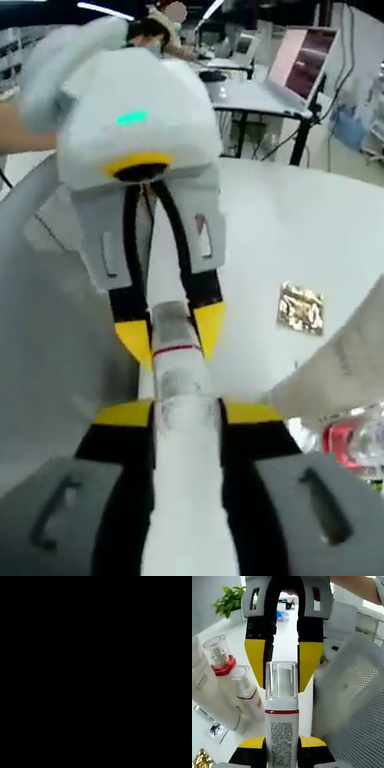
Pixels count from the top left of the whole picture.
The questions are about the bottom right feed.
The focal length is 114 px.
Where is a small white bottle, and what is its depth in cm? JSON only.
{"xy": [246, 695], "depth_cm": 15.9}
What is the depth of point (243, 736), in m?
0.204
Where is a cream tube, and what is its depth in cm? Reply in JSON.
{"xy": [194, 682], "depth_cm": 9.7}
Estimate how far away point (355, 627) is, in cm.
96.2
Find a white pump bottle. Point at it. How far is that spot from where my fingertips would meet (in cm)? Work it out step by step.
Where the fingertips would meet: at (275, 732), depth: about 12.4 cm
White pump bottle: at (281, 738), depth: about 8.9 cm
Forward = object depth - fingertip depth = 8.9 - 12.4 = -3.5 cm
Right of the fingertips: about 0.6 cm
Down from the fingertips: about -0.8 cm
Straight-line distance = sqrt(forward^2 + right^2 + down^2) = sqrt((-3.5)^2 + 0.6^2 + (-0.8)^2) = 3.6 cm
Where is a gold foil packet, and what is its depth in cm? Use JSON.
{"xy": [202, 763], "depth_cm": 16.0}
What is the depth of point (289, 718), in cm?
8.7
